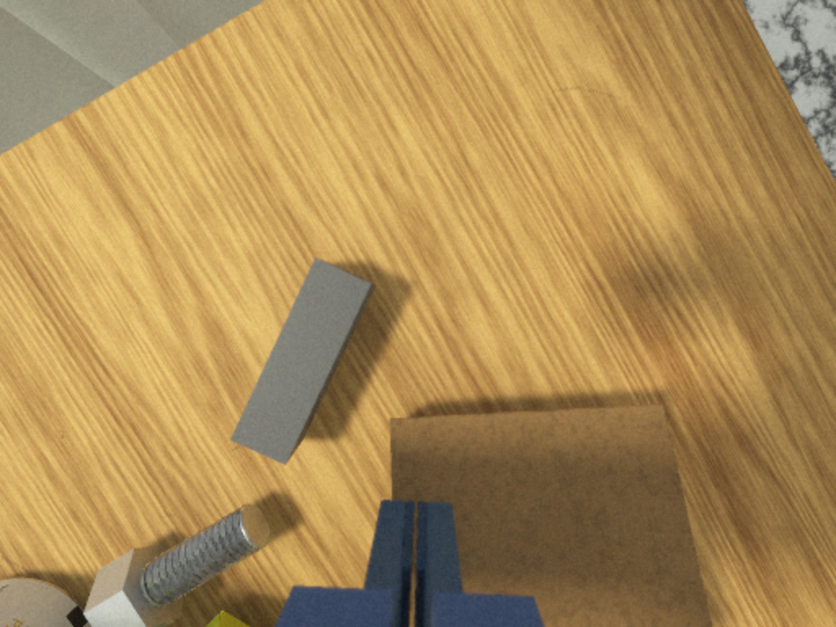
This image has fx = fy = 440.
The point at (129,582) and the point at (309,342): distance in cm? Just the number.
9.7

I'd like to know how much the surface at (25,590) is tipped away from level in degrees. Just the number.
90

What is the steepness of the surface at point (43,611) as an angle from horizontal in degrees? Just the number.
90

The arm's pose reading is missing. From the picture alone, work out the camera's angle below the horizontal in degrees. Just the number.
87

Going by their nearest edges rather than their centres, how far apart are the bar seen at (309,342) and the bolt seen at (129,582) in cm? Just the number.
2.4

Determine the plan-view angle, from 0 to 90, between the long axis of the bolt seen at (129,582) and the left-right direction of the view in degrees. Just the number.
31

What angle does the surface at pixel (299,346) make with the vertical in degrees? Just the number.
90

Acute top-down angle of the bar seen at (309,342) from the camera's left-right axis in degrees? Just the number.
64

